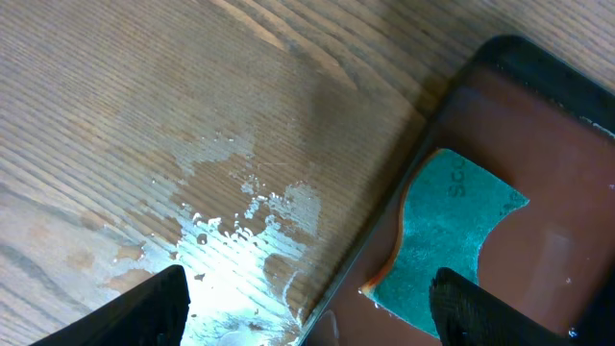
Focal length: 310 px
- my fingertips and the green sponge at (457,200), less than 11 inches apart? (yes/no)
- Yes
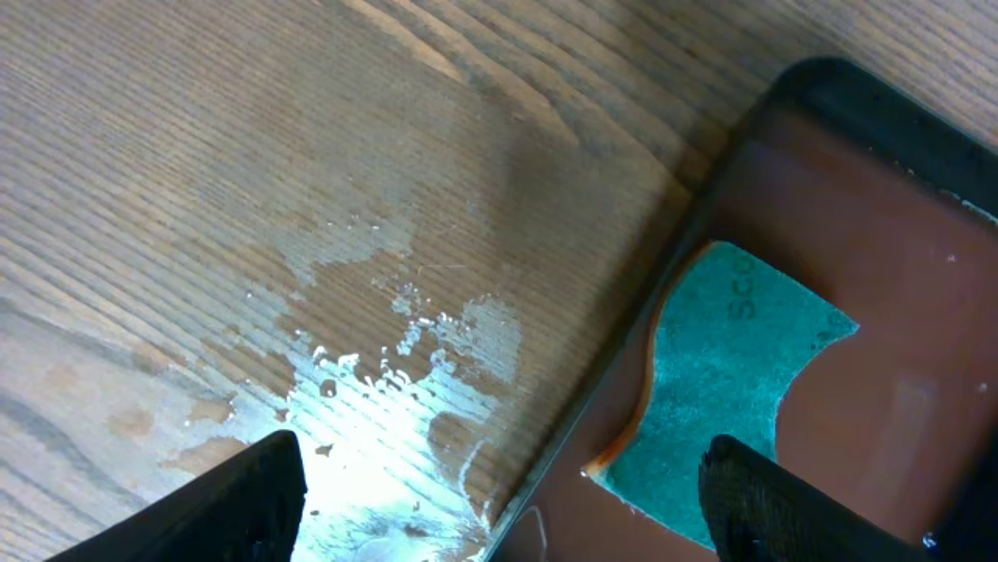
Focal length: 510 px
- my fingertips and the green sponge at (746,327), less than 10 inches apart? (yes/no)
- Yes
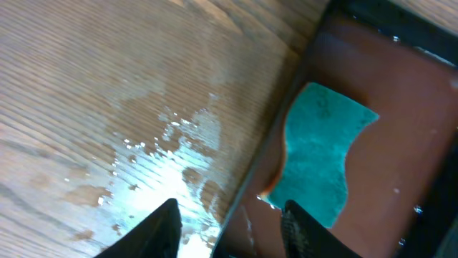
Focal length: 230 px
- my fingertips and the green sponge, less than 7.1 inches apart? (yes/no)
- Yes
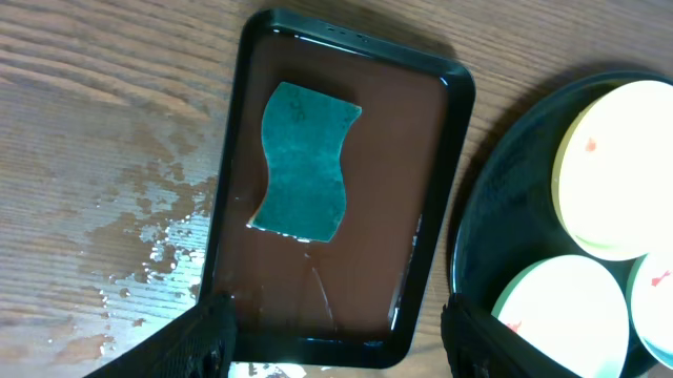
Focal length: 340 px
- my fingertips and the green sponge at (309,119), less than 16 inches apart? (yes/no)
- Yes
